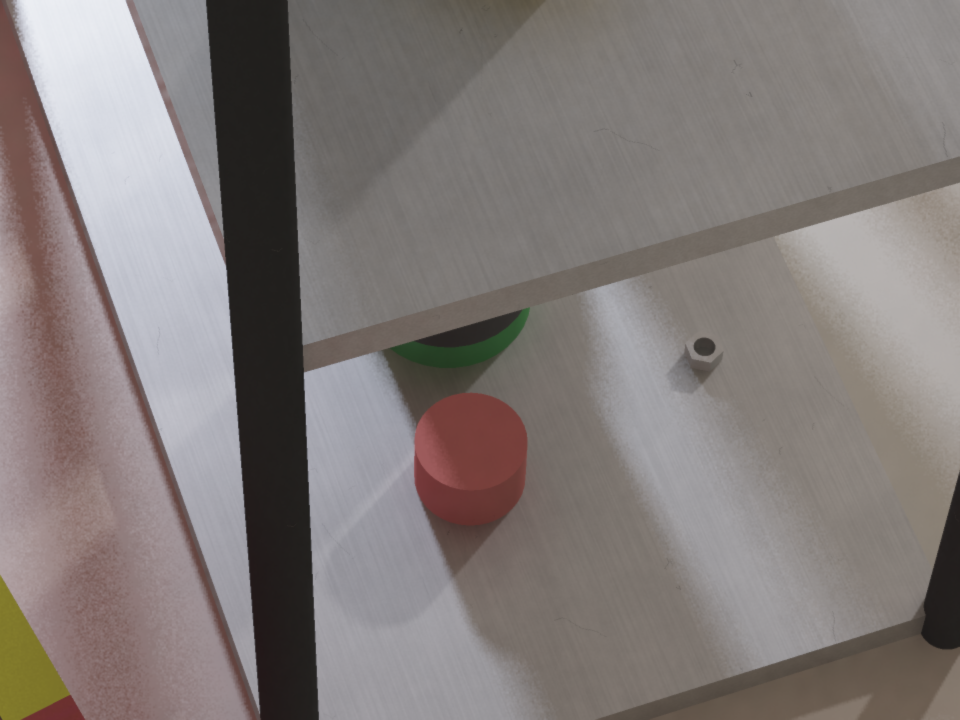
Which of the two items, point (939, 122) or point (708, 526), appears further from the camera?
point (708, 526)

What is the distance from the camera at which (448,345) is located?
132.8 cm

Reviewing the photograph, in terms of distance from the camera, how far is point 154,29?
1042 millimetres

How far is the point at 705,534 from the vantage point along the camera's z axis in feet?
4.29

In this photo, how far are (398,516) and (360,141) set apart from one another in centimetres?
31.1

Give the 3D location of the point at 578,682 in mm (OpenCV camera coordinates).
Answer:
(36, 117, 1273)

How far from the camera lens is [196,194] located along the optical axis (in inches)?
54.41

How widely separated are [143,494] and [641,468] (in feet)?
0.62

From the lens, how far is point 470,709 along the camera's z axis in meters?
1.27

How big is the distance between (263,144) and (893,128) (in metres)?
0.23

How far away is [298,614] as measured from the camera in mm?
1097

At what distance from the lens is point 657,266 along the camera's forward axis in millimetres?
1016

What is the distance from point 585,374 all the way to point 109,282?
0.19m

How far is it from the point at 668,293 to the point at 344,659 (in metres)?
0.20

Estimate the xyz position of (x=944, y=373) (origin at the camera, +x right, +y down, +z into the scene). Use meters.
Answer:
(0.180, 0.005, 1.362)

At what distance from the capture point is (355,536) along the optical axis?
1303 mm

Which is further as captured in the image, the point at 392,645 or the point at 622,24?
the point at 392,645

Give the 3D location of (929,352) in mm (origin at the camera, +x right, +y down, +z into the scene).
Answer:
(174, -3, 1367)

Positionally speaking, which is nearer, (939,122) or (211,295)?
(939,122)

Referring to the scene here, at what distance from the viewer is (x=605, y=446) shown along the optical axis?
4.348 ft

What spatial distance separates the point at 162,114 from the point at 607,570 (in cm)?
26.8
